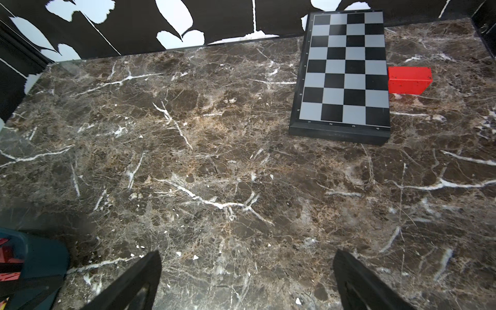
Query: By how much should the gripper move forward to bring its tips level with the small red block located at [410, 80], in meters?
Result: Estimated 0.24 m.
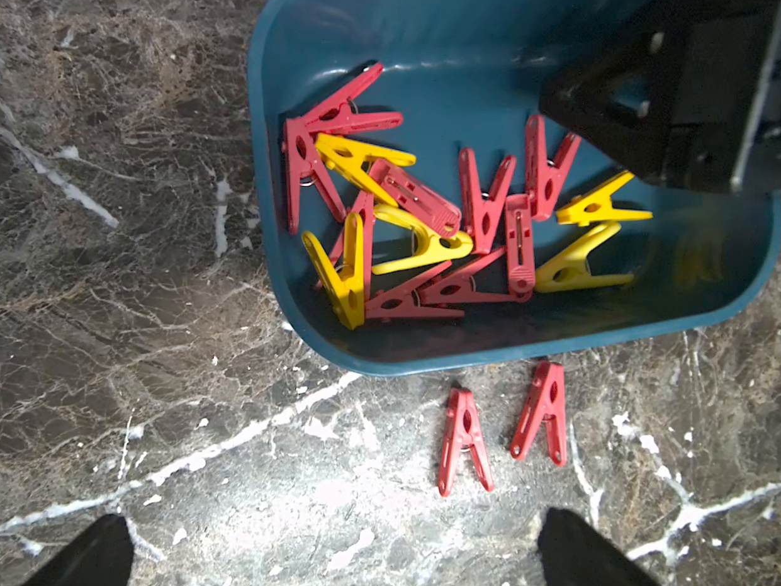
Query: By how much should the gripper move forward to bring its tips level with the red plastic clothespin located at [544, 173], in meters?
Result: Estimated 0.18 m.
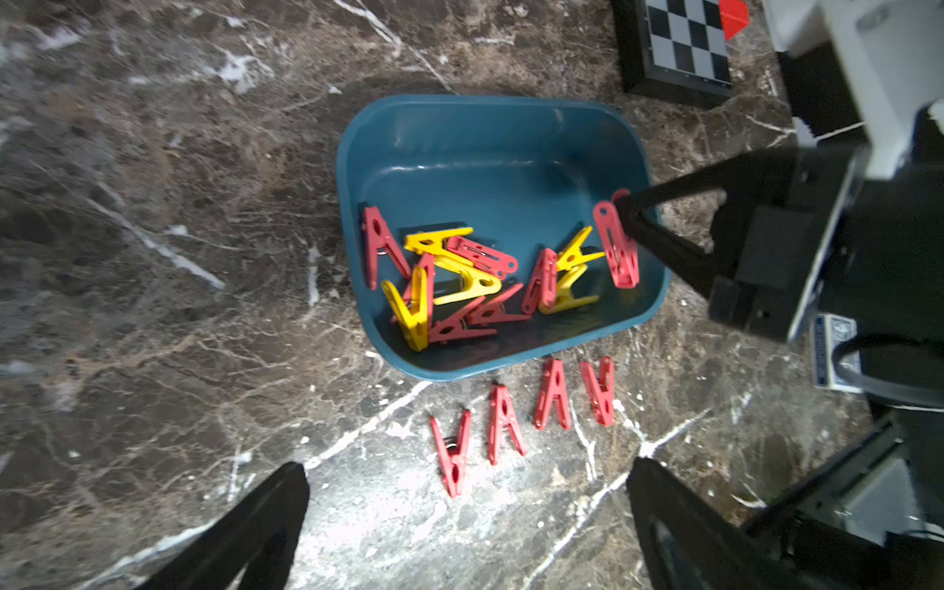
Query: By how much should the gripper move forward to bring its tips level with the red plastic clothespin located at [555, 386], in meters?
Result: Estimated 0.15 m.
